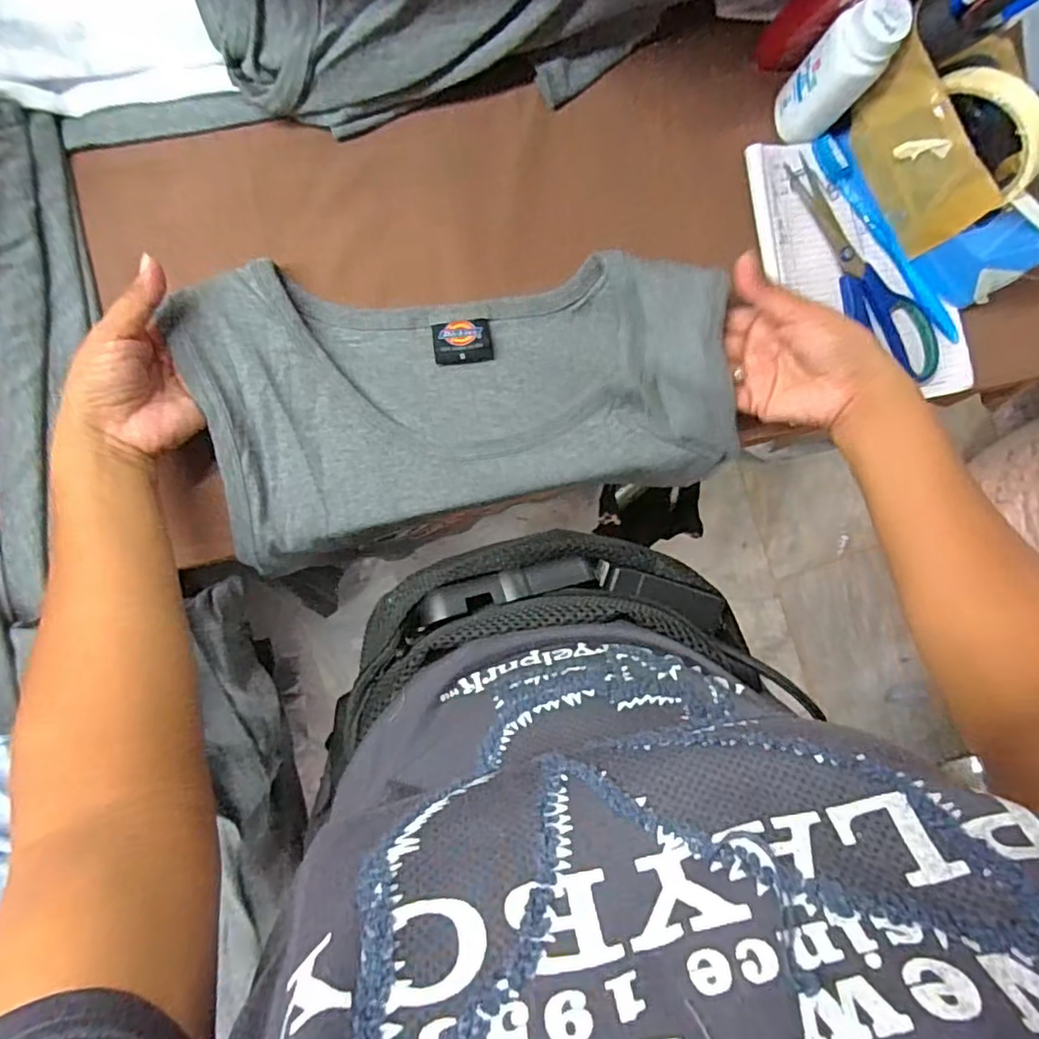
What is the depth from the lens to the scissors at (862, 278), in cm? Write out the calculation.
Edge pixels: (784, 168), (938, 366)
Real span across the view ≈ 18.9 cm
Span in pixels = √((938 − 784)² + (366 − 168)²) = 251 px
Focal length ≈ 610 px
Distance from the camera = focal length × real span ÷ span in pixels = 610 × 18.9 ÷ 251 = 45.9 cm
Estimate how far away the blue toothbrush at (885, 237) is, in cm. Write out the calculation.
Edge pixels: (823, 135), (952, 342)
Real span across the view ≈ 18.3 cm
Span in pixels = √((952 − 823)² + (342 − 135)²) = 244 px
Distance from the camera = focal length × real span ÷ span in pixels = 610 × 18.3 ÷ 244 = 45.8 cm
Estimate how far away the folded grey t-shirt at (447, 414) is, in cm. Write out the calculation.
Edge pixels: (196, 407), (728, 285)
Real span across the view ≈ 38.4 cm
Span in pixels = √((728 − 196)² + (407 − 285)²) = 546 px
Distance from the camera = focal length × real span ÷ span in pixels = 610 × 38.4 ÷ 546 = 42.9 cm
